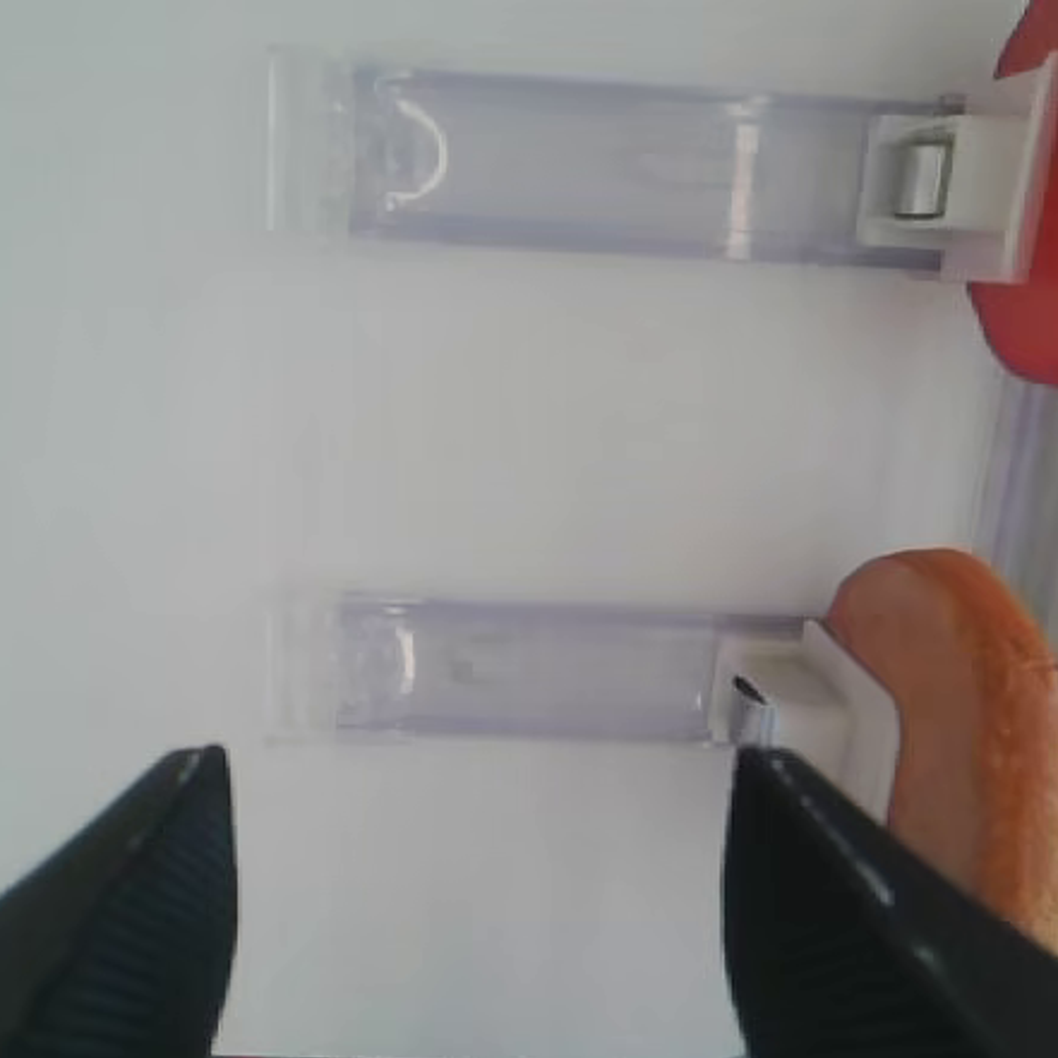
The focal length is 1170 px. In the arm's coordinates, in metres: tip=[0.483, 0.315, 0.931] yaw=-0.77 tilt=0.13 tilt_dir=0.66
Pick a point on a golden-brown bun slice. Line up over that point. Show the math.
Golden-brown bun slice: at (982, 804)
Going straight down, the gripper lands at: (460, 486)
Offset right in the picture ≈ 0.084 m
Offset up in the picture ≈ -0.035 m
Picture right, in the arm's axes = (cos(yaw), sin(yaw)) = (cos(-0.77), sin(-0.77)) = (0.718, -0.696)
Picture up, in the arm's axes = (-sin(yaw), cos(yaw)) = (0.696, 0.718)
Move = offset right * picture right + offset up * picture up = 0.084 * (0.718, -0.696) + (-0.035) * (0.696, 0.718) = (0.036, -0.084) m
New position = tip + move = (0.483, 0.315) + (0.036, -0.084) = (0.519, 0.231) m
Distance to move = sqrt(0.036^2 + (-0.084)^2) = 0.091 m
Lined up before the move (within 0.02 m)? 0.091 >= 0.02, so no
